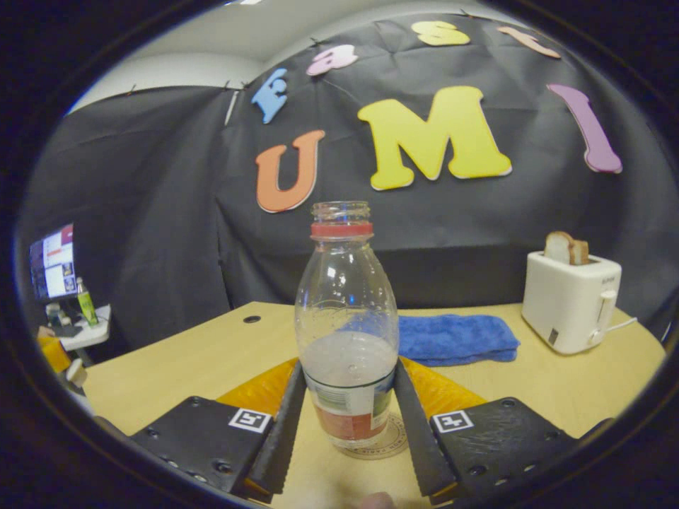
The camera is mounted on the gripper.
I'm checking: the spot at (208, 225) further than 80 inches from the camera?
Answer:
no
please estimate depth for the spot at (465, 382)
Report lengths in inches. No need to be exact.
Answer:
10 inches
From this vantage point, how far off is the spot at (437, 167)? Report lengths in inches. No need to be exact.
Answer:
19 inches
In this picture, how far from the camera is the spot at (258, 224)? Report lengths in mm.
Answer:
867 millimeters
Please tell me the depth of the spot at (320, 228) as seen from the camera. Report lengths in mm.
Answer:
109 millimeters
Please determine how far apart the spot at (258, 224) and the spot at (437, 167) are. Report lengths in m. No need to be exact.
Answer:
0.69 meters
